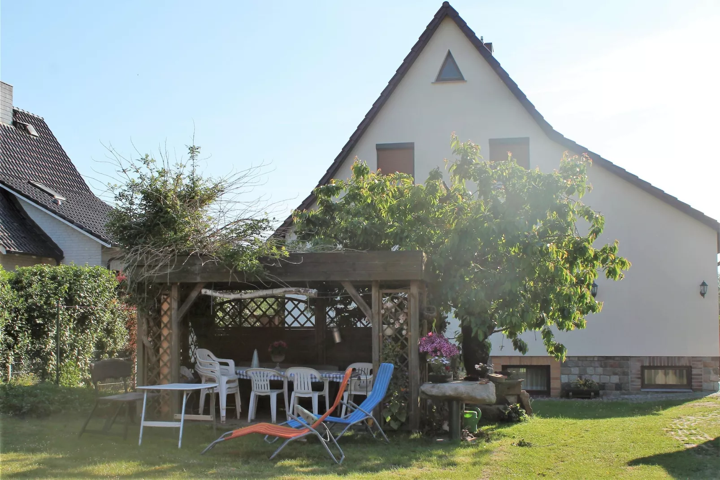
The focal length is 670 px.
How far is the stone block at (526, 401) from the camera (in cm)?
1001.6
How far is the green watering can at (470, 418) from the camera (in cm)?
828.1
